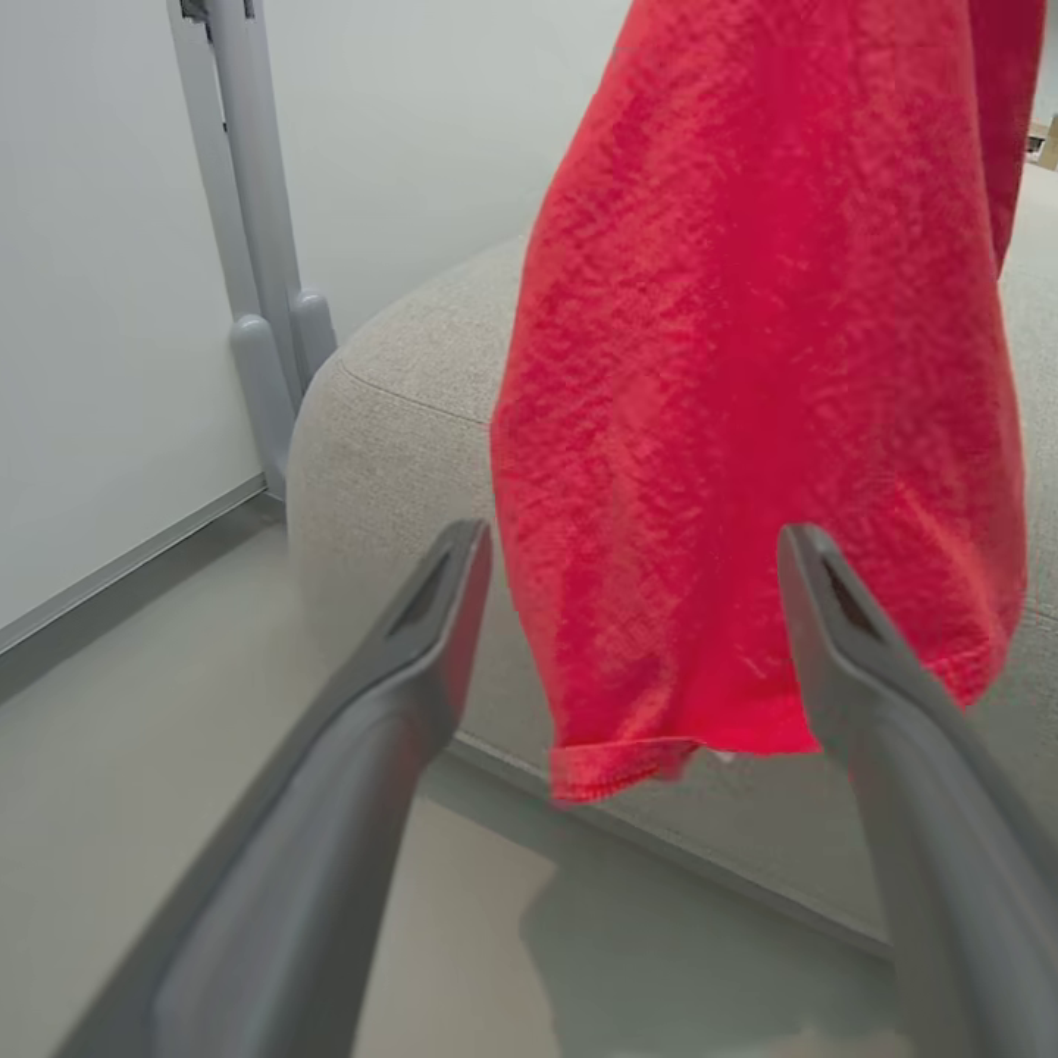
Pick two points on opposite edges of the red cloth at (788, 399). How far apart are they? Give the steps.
Real span ≈ 14.1 cm
Edges: (502, 390), (1013, 407)
Span in the image = √((1013 − 502)² + (407 − 390)²) = 511 px
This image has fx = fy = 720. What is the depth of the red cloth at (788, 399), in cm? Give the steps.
Distance from the camera = focal length × real span ÷ span in the image = 720 × 14.1 ÷ 511 = 19.9 cm
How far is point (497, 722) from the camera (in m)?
0.42
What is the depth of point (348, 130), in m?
0.66
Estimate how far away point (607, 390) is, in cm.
20.3
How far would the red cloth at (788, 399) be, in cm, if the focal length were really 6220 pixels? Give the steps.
Distance from the camera = focal length × real span ÷ span in the image = 6220 × 14.1 ÷ 511 = 171.6 cm
